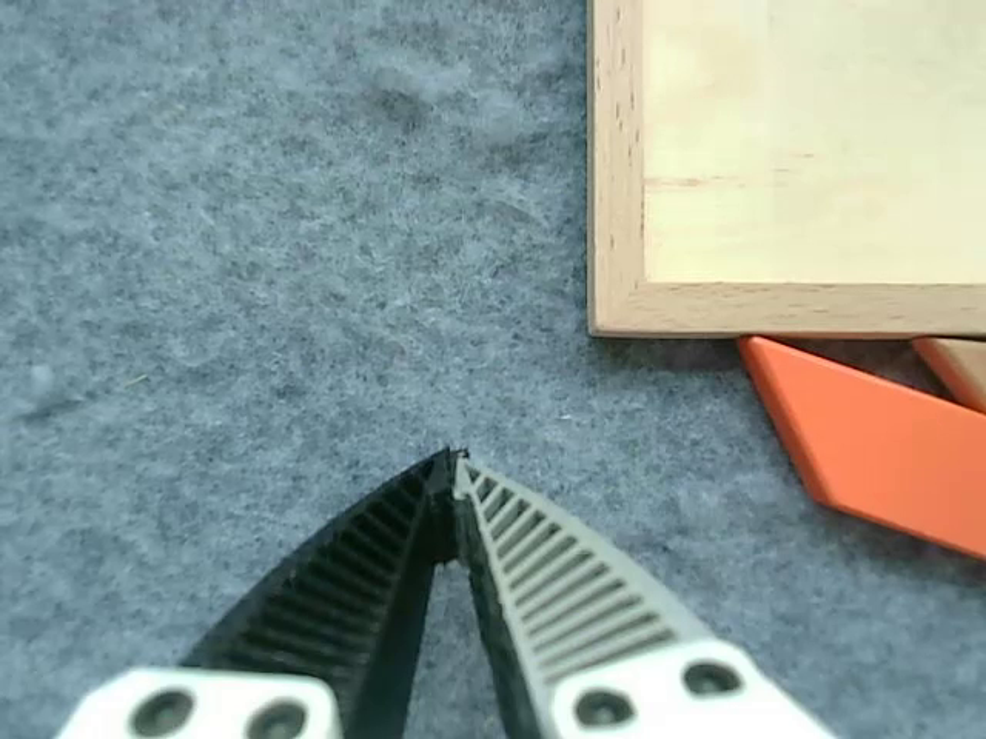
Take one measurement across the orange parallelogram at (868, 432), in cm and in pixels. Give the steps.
Actual span ≈ 2.5 cm
Edge pixels: (841, 511), (886, 381)
Apparent span = sqrt((886 - 841)^2 + (511 - 381)^2) = 138 px
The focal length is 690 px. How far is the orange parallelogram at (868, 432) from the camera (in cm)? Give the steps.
Depth = focal length * actual span / apparent span = 690 * 2.5 / 138 = 12.5 cm
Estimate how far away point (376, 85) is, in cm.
14.0
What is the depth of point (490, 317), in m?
0.137
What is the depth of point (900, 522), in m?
0.125
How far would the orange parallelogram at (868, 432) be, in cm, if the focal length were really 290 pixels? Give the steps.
Depth = focal length * actual span / apparent span = 290 * 2.5 / 138 = 5.3 cm
